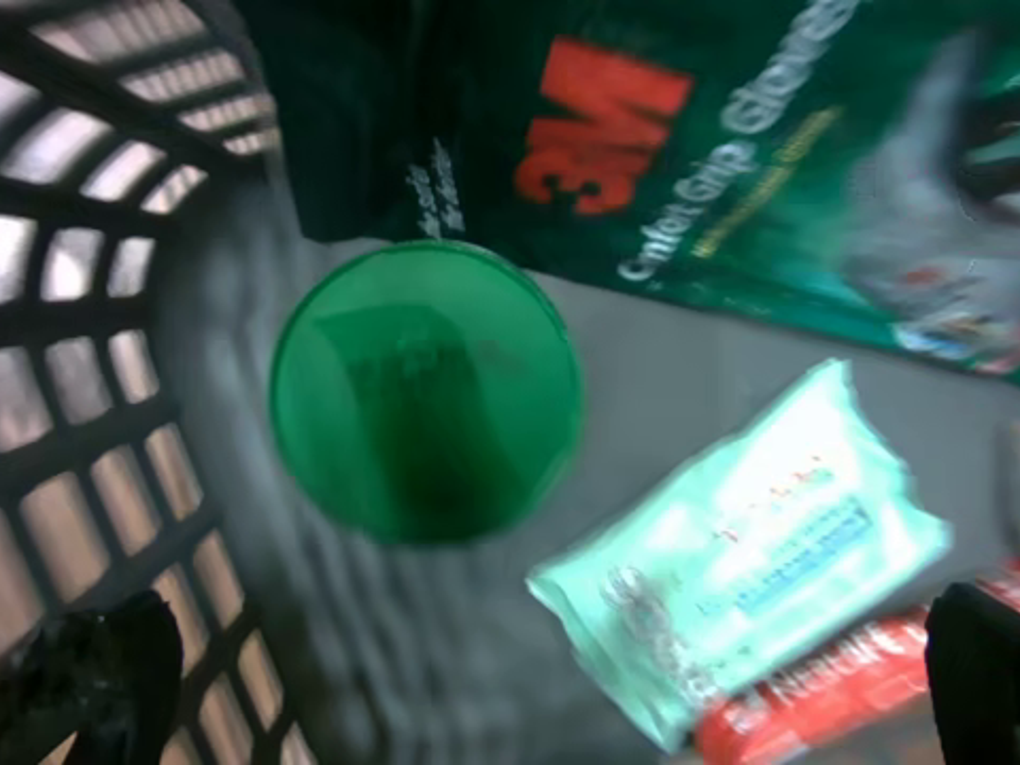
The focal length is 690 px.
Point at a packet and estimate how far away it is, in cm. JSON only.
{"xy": [783, 532], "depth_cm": 22.3}
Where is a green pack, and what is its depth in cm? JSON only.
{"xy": [919, 177], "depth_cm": 15.3}
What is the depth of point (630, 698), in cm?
23.6
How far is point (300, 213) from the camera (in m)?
0.195
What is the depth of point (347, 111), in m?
0.151
